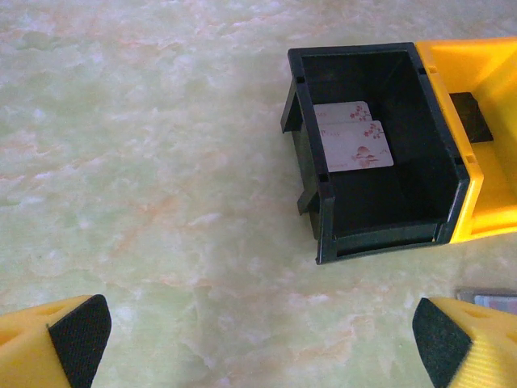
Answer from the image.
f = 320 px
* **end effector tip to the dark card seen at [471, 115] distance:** 14.5 inches.
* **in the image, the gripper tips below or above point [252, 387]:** Above.
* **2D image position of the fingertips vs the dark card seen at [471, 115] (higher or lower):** Lower.
